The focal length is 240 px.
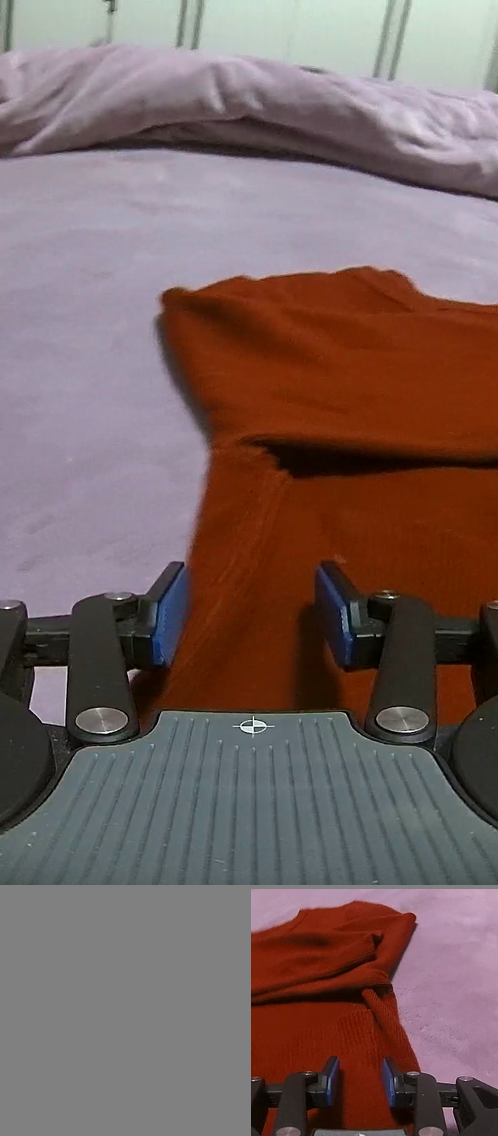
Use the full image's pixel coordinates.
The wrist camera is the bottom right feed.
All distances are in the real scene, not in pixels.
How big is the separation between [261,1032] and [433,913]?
26.4 cm

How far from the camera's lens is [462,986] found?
21.0 centimetres

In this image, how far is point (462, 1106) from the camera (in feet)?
0.264

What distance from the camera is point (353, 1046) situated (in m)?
0.164

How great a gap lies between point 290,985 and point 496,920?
26.9 centimetres

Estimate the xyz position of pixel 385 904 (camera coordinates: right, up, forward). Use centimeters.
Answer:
(1.9, 16.8, 35.2)

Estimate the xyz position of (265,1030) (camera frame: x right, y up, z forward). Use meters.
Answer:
(-0.103, -0.017, 0.212)

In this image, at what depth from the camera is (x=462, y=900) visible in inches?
12.73

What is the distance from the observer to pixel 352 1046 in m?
0.165

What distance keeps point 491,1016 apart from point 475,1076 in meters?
0.055

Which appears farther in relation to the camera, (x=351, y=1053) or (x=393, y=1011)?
(x=393, y=1011)

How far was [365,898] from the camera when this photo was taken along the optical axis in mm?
384

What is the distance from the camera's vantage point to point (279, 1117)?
0.064 m

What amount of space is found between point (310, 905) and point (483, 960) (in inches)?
13.09

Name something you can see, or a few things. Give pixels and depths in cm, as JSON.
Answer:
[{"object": "sweater", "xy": [279, 987], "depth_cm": 24.0}, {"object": "folded sleeve cuff", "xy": [373, 942], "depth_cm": 24.8}]

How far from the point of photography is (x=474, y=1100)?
0.073 meters

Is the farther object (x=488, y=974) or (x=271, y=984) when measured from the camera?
(x=271, y=984)

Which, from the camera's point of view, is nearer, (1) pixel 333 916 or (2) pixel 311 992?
(2) pixel 311 992
